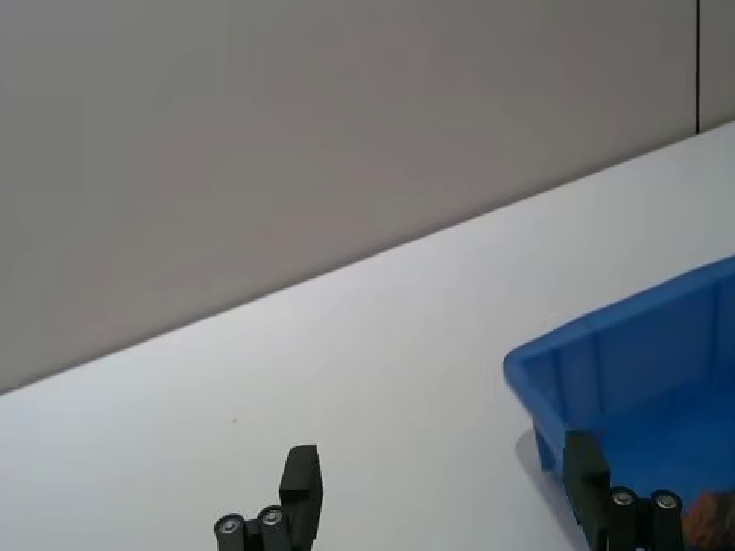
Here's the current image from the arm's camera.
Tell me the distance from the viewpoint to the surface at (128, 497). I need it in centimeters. 37.6
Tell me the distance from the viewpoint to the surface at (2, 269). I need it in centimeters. 45.6
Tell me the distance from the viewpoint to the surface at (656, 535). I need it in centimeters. 14.2
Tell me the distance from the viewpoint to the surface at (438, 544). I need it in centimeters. 30.4
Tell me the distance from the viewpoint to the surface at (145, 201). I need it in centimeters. 46.2
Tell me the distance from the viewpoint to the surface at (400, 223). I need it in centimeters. 53.5
